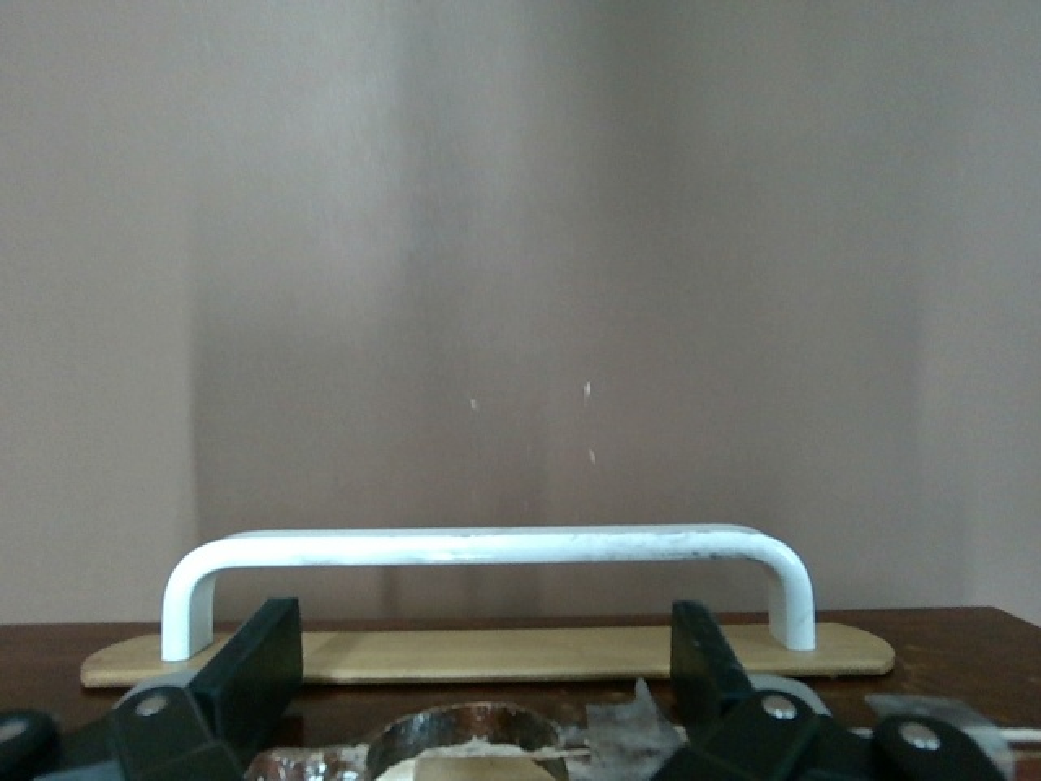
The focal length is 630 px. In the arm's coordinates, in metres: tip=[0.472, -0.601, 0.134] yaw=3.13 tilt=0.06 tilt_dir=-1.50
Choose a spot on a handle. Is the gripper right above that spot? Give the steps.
Handle: at (488, 545)
Spot straight below the gripper: (488, 620)
Gap right in the picture ≈ 0.001 m
Gap up in the picture ≈ 0.021 m
Picture right, in the arm's axes = (cos(yaw), sin(yaw)) = (cos(3.13), sin(3.13)) = (-1.000, 0.012)
Picture up, in the arm's axes = (-sin(yaw), cos(yaw)) = (-0.012, -1.000)
Move = gap right · picture right + gap up · picture up = 0.001 · (-1.000, 0.012) + 0.021 · (-0.012, -1.000) = (-0.001, -0.021) m
New position = tip + move = (0.472, -0.601) + (-0.001, -0.021) = (0.471, -0.622) m
Length of the move = √((-0.001)² + (-0.021)²) = 0.021 m
Lined up (within 0.02 m)? 0.021 ≥ 0.02, so no
